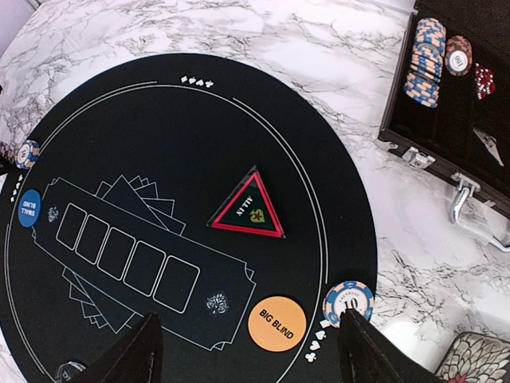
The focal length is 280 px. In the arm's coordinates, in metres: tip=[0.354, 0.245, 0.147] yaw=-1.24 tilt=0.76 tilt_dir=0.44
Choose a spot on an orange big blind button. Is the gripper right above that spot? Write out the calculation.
Orange big blind button: at (276, 321)
Going straight down, the gripper lands at: (266, 297)
Offset right in the picture ≈ 0.009 m
Offset up in the picture ≈ -0.021 m
Picture right, in the arm's axes = (cos(yaw), sin(yaw)) = (cos(-1.24), sin(-1.24)) = (0.325, -0.946)
Picture up, in the arm's axes = (-sin(yaw), cos(yaw)) = (0.946, 0.325)
Move = offset right × picture right + offset up × picture up = 0.009 × (0.325, -0.946) + (-0.021) × (0.946, 0.325) = (-0.017, -0.015) m
Target = tip + move = (0.354, 0.245) + (-0.017, -0.015) = (0.337, 0.230) m
Distance to move = √((-0.017)² + (-0.015)²) = 0.023 m
Lined up (within 0.02 m)? 0.023 ≥ 0.02, so no
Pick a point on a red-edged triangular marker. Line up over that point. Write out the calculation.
Red-edged triangular marker: at (247, 211)
Going straight down, the gripper lands at: (266, 297)
Offset right in the picture ≈ -0.015 m
Offset up in the picture ≈ 0.074 m
Picture right, in the arm's axes = (cos(yaw), sin(yaw)) = (cos(-1.24), sin(-1.24)) = (0.325, -0.946)
Picture up, in the arm's axes = (-sin(yaw), cos(yaw)) = (0.946, 0.325)
Move = offset right × picture right + offset up × picture up = -0.015 × (0.325, -0.946) + 0.074 × (0.946, 0.325) = (0.065, 0.038) m
Target = tip + move = (0.354, 0.245) + (0.065, 0.038) = (0.419, 0.283) m
Distance to move = √(0.065² + 0.038²) = 0.075 m
Lined up before the move (within 0.02 m)? 0.075 ≥ 0.02, so no
